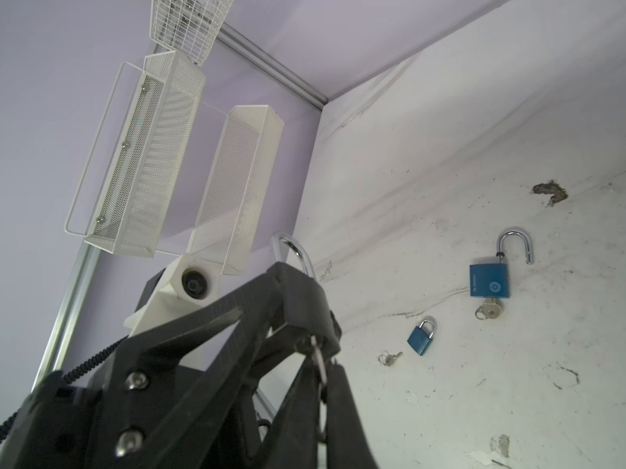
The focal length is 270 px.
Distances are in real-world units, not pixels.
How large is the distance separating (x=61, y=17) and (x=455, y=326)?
78.2 centimetres

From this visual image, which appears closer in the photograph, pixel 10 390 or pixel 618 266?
pixel 618 266

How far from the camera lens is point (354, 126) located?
60.1 centimetres

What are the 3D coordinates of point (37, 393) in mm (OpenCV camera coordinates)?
(-102, 55, 104)

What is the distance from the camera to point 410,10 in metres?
0.453

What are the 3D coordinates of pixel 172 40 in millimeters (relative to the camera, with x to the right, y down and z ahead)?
(-240, -312, 458)

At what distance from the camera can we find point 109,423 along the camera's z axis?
9.4 centimetres

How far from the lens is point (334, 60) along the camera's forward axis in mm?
621

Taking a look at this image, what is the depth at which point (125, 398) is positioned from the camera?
0.099 metres

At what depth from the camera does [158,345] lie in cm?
11.1

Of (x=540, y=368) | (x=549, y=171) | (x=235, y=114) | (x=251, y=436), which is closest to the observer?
(x=251, y=436)

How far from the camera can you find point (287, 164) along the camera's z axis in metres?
0.735

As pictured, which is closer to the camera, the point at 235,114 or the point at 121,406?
the point at 121,406

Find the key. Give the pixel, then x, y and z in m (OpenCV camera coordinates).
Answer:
(319,362), at (0.002, 0.041, 0.095)

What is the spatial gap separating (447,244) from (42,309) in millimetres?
676

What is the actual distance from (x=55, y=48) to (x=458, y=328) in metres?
0.760

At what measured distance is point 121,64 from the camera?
510 mm

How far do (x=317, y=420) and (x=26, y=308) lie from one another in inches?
25.24
